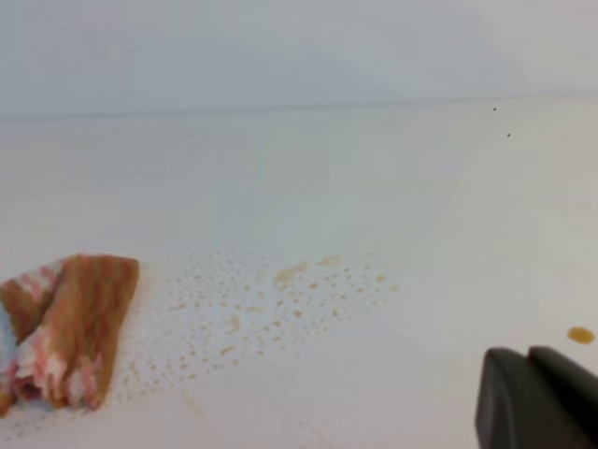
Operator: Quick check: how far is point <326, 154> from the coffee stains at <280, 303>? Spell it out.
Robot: Twenty centimetres.
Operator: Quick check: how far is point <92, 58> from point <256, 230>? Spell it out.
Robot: Twenty-six centimetres.
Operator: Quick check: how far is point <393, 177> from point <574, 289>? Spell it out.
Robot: Seventeen centimetres.
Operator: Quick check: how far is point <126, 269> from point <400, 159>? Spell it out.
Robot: Twenty-seven centimetres.
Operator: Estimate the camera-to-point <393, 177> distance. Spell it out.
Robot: Forty-nine centimetres.
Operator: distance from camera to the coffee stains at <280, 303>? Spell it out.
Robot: Thirty-six centimetres.
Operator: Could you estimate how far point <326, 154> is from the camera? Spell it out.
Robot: Fifty-one centimetres.
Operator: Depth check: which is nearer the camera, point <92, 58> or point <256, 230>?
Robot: Point <256, 230>.
